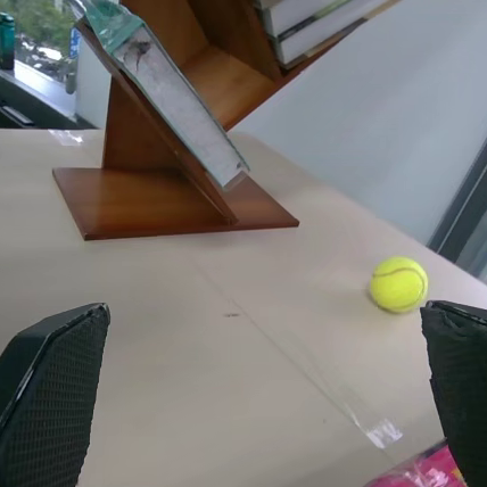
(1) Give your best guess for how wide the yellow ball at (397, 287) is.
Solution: 5.7 centimetres
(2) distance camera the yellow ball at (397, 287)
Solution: 46.9 centimetres
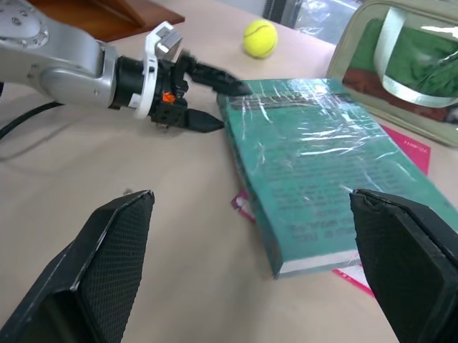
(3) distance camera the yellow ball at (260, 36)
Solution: 47.2 centimetres
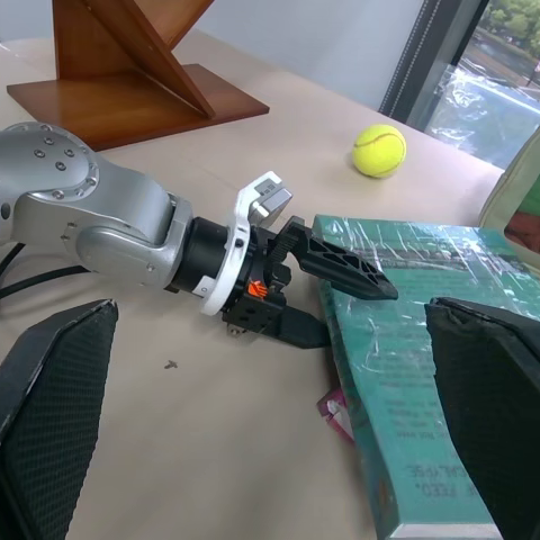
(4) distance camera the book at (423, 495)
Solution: 21.1 centimetres
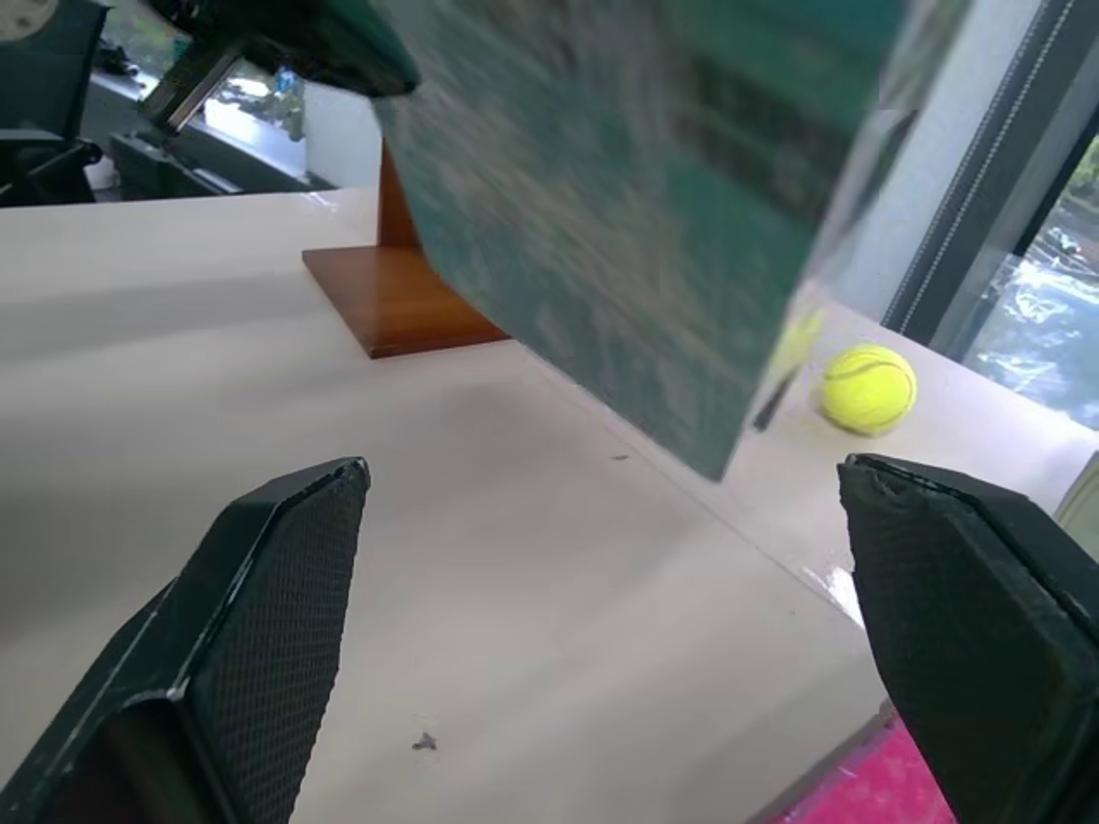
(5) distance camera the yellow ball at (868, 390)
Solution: 45.3 centimetres
